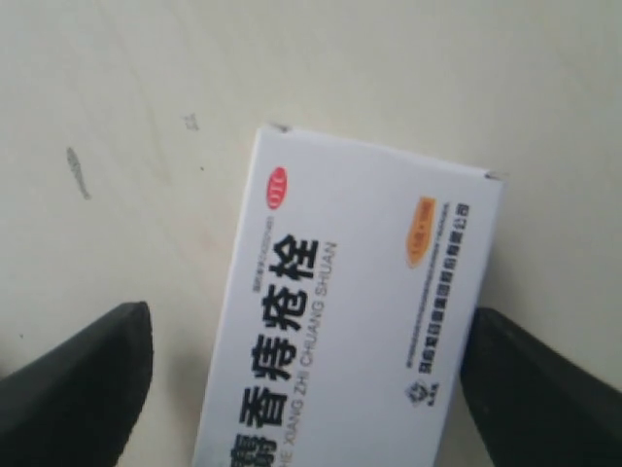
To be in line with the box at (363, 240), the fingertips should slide 0.4in to the right.
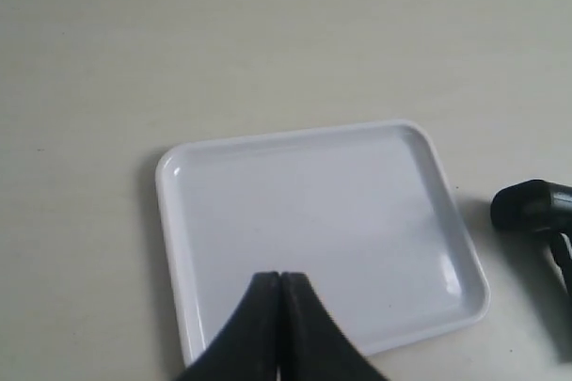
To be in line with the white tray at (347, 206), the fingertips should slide 2.3in to the right.
